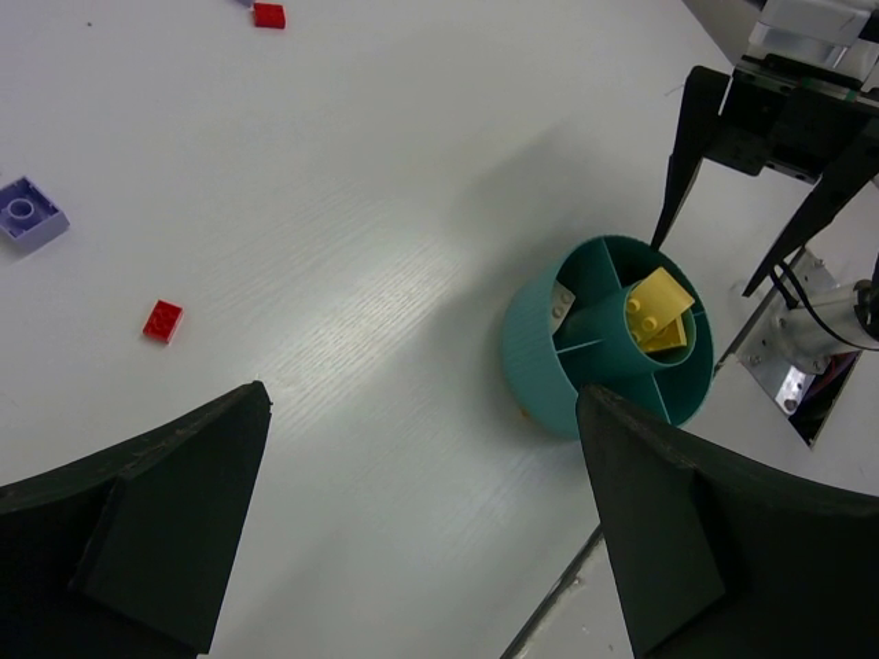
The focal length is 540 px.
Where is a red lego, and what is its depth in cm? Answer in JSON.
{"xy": [166, 316], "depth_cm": 35.0}
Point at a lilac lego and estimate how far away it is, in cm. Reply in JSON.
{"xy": [32, 220], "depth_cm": 32.9}
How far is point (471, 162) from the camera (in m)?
0.48
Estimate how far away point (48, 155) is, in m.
0.36
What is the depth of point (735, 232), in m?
0.60
